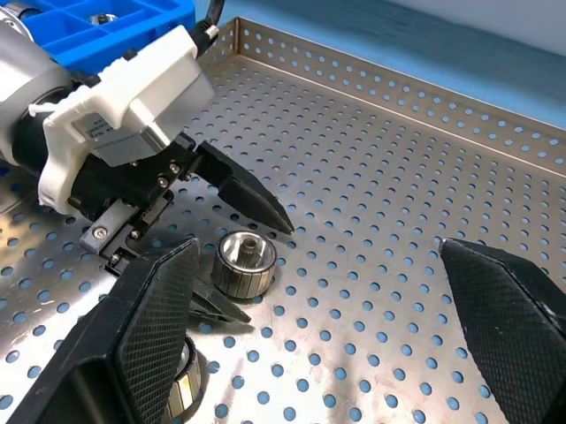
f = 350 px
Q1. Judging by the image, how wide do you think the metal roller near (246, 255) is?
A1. 3.4 centimeters

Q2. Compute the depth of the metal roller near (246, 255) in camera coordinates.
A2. 19.6 centimeters

